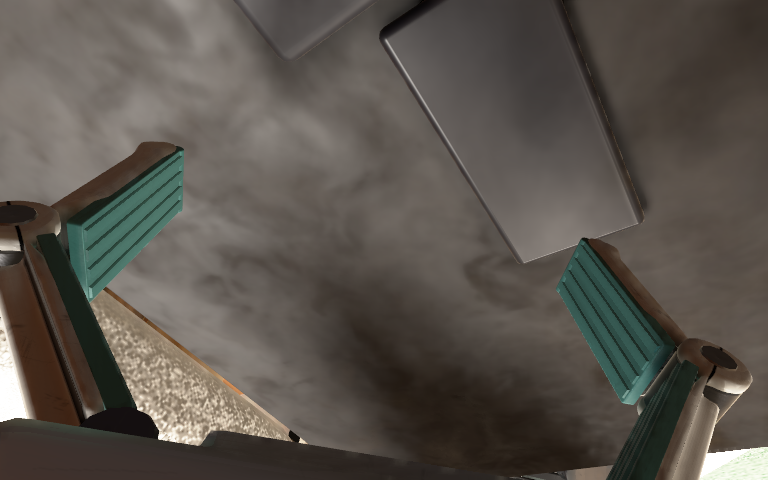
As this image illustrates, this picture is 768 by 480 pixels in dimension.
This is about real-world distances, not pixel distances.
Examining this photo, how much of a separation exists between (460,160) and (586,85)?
0.177ft

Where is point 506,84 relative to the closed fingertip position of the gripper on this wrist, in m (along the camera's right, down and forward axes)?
(0.045, -0.051, 0.000)

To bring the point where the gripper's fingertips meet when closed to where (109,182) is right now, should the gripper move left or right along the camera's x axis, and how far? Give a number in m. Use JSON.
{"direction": "left", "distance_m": 0.074}

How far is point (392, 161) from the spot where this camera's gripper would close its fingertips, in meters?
0.047

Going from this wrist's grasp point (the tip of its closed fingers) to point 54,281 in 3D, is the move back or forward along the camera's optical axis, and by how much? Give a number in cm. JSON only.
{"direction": "back", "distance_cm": 8.2}

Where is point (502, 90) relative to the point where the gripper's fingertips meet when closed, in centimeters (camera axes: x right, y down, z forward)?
(4.4, -4.9, 0.2)

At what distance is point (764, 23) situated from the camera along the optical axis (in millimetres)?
157

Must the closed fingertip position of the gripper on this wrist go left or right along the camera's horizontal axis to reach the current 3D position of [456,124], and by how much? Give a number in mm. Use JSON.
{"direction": "right", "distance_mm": 29}

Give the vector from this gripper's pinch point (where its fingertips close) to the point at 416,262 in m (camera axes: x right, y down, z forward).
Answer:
(0.017, 0.019, 0.075)

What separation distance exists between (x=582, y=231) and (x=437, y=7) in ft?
0.384

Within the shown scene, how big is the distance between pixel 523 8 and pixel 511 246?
0.106 meters

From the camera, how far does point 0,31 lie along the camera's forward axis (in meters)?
0.191

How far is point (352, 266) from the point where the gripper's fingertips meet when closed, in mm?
87

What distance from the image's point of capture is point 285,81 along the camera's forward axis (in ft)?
0.625

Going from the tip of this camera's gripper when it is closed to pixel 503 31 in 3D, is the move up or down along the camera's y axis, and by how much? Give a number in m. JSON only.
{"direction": "up", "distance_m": 0.065}

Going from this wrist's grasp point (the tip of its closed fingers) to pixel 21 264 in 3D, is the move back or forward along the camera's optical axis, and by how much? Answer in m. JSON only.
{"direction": "back", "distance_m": 0.073}

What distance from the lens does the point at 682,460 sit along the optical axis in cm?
9.6

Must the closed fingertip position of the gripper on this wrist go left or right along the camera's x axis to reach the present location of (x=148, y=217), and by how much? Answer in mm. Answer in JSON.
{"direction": "left", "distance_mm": 71}

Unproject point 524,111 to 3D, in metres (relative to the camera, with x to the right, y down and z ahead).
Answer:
(0.054, -0.049, 0.179)

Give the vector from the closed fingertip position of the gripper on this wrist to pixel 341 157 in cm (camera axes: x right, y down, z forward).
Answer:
(-1.9, -3.1, 3.9)
